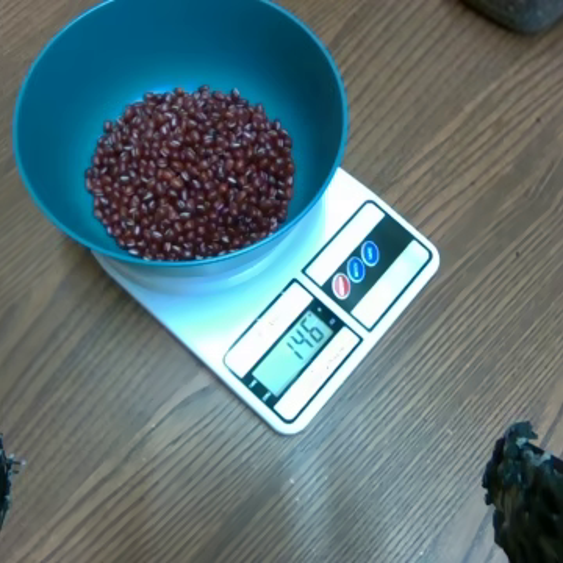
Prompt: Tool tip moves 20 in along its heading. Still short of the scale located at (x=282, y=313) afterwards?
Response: nope

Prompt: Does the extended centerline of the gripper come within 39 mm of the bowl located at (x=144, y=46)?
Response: nope

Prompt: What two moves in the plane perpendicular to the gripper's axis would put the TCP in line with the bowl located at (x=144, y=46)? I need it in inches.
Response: The sideways and vertical offset from the gripper's axis to the bowl located at (x=144, y=46) is 2.6 in to the left and 2.6 in up.

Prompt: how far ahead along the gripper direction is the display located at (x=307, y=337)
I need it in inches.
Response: Around 7.4 in to go.

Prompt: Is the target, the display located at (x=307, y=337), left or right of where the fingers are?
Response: Easy: right.

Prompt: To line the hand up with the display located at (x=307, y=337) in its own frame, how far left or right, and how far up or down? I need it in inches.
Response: Shift 1.2 in to the right and 3.6 in down.

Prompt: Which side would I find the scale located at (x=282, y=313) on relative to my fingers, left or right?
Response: Going by the photo, right.

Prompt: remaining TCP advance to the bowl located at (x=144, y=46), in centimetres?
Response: Something like 26.3 cm.

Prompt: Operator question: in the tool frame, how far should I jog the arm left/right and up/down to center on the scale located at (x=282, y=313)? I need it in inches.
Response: To line the gripper up with the scale located at (x=282, y=313) in its own frame, it should move 0.6 in to the right and 3.1 in down.

